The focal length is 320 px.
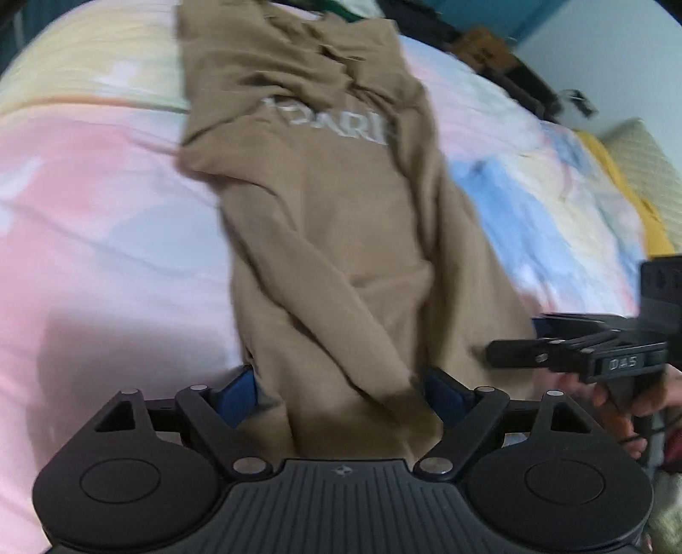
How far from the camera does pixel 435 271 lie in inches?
8.86

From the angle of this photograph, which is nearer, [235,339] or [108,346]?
[108,346]

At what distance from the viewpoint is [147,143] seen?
16.5 centimetres

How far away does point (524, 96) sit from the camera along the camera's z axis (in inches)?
43.03

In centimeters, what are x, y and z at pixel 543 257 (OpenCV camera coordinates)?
(29.2, -5.7, 39.9)

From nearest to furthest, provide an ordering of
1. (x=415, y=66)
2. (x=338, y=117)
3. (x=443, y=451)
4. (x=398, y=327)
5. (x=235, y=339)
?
(x=443, y=451)
(x=235, y=339)
(x=398, y=327)
(x=338, y=117)
(x=415, y=66)

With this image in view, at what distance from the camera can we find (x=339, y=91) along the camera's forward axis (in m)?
0.266

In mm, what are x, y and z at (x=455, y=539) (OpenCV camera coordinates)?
(18, 40, 39)

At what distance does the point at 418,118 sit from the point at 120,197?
28.1 cm

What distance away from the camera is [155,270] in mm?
150

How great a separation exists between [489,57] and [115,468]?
2.062 meters

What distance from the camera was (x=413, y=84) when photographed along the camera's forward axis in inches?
12.80

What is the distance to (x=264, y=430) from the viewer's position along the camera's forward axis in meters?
0.141

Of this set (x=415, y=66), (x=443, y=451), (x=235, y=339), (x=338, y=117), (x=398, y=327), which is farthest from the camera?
(x=415, y=66)

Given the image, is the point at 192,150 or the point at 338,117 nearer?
the point at 192,150

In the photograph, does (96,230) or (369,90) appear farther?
(369,90)

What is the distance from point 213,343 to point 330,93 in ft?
0.801

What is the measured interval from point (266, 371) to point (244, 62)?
0.254 meters

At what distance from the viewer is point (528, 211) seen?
0.413 m

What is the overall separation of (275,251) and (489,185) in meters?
0.341

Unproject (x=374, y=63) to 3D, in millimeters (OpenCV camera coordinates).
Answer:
(39, -296, 325)

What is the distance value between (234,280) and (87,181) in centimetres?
11.7

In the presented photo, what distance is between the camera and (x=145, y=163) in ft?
0.532
